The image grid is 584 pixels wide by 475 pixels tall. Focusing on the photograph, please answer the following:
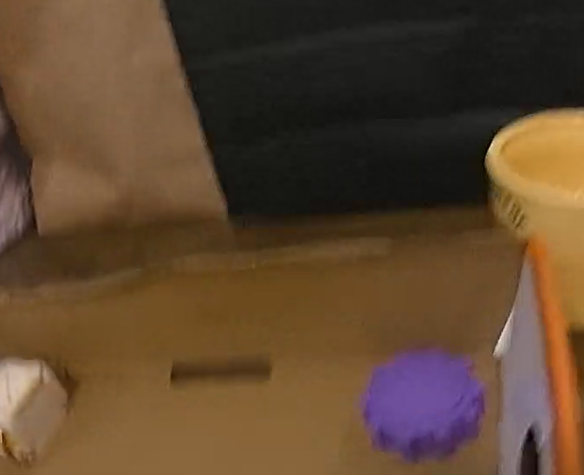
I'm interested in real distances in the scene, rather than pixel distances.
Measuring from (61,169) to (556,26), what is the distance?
0.408m

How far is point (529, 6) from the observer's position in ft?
1.097

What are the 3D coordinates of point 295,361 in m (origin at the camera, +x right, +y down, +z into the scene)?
(0.001, 0.062, 0.322)

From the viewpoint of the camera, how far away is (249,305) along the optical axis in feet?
1.009

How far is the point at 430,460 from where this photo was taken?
25.3cm

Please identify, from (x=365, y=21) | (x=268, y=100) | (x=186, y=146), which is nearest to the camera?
(x=365, y=21)

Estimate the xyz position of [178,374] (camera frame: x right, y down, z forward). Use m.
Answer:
(-0.062, 0.072, 0.341)

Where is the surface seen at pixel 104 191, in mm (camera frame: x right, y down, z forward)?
(-155, -42, 522)

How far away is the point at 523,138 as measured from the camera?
1.043ft

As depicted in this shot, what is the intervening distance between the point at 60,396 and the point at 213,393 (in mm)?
91

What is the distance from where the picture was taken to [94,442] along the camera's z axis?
317 millimetres

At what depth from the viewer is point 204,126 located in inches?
17.20

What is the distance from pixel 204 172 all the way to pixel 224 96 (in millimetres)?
76

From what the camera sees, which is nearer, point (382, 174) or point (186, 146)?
point (382, 174)

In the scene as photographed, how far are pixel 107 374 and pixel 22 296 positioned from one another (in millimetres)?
68

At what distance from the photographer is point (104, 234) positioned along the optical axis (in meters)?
0.523

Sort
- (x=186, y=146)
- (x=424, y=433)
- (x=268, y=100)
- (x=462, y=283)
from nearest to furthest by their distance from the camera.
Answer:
(x=424, y=433), (x=462, y=283), (x=268, y=100), (x=186, y=146)

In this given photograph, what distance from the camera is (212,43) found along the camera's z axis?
40.2 centimetres

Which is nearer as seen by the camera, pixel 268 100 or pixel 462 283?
pixel 462 283

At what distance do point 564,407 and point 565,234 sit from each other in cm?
10.9

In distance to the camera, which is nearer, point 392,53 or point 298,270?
point 298,270

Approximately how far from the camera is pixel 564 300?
28.5 cm

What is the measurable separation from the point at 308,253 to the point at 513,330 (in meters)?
0.096
